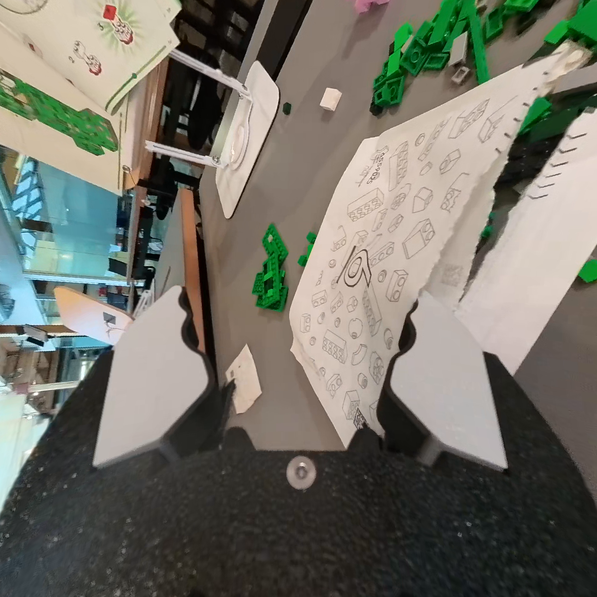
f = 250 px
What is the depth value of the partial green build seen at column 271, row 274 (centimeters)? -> 31.2 cm
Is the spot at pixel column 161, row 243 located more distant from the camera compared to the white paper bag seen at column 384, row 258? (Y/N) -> Y
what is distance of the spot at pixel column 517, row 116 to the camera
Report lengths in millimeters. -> 105 mm
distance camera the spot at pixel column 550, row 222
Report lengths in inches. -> 4.7 in
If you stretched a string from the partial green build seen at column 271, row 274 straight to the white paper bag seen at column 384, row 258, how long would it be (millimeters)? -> 182 mm
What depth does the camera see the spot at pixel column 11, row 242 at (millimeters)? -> 4487 mm
